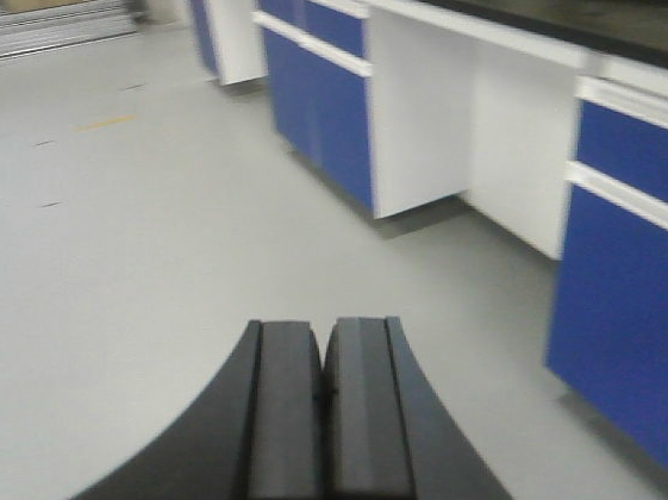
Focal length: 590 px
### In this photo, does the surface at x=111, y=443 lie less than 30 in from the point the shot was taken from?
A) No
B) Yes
A)

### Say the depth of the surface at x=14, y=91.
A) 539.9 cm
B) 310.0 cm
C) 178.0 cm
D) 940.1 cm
B)

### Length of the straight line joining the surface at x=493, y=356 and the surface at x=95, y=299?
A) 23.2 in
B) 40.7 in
B)

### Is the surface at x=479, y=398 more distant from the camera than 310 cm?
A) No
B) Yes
A)

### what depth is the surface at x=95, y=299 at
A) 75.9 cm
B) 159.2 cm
B)

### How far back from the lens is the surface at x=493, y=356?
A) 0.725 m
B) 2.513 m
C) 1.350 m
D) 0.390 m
C)

